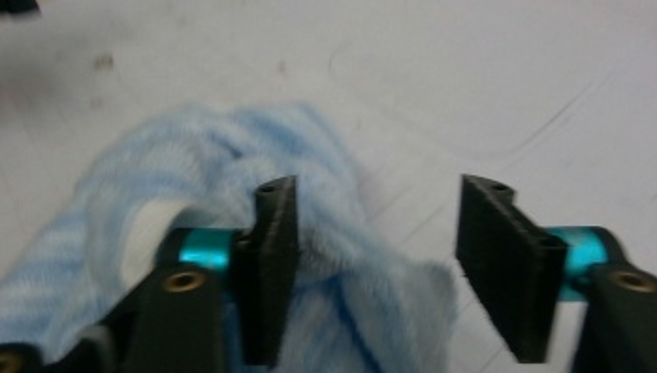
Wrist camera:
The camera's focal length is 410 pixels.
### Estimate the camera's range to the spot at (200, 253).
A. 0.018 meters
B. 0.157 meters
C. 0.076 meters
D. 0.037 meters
C

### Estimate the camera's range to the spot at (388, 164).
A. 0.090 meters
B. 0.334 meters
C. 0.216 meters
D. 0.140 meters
C

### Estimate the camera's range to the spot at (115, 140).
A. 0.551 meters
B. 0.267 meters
B

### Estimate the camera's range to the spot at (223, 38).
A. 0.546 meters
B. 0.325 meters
B

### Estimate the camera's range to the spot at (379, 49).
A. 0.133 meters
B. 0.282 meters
B

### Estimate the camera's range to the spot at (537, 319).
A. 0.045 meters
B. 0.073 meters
B

